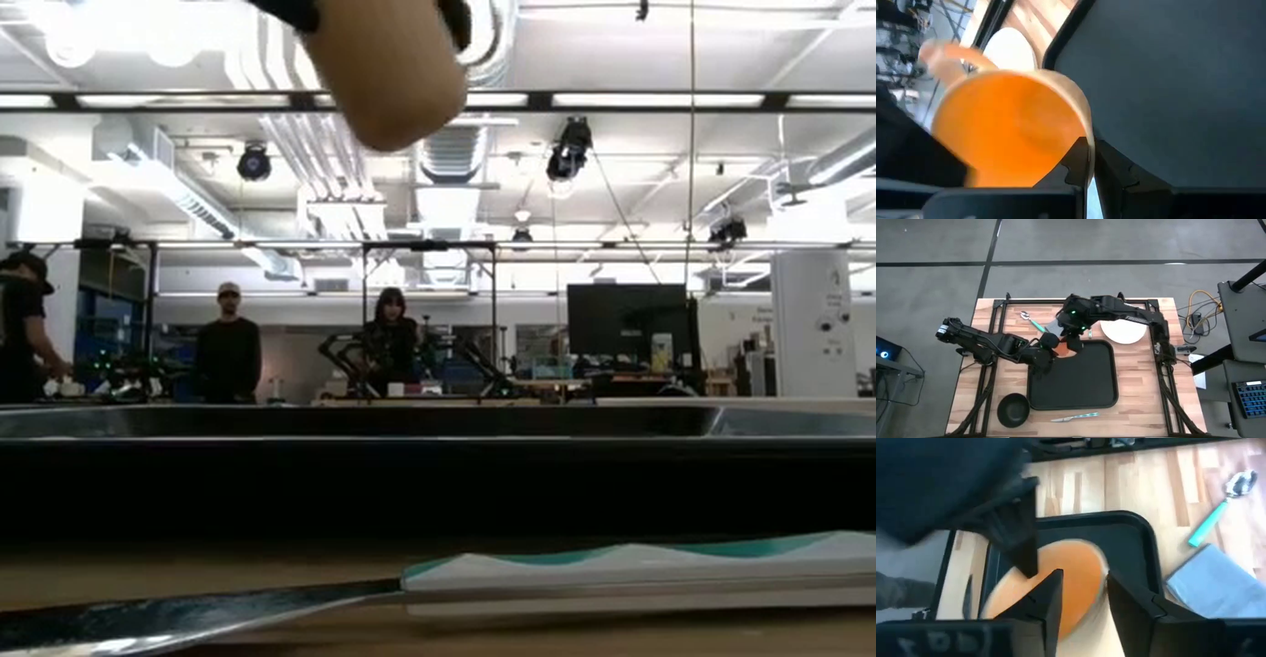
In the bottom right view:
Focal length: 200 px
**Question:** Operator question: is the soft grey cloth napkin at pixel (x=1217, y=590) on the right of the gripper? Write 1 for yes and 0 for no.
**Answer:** 1

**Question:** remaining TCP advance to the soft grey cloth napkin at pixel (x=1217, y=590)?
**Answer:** 7.7 in

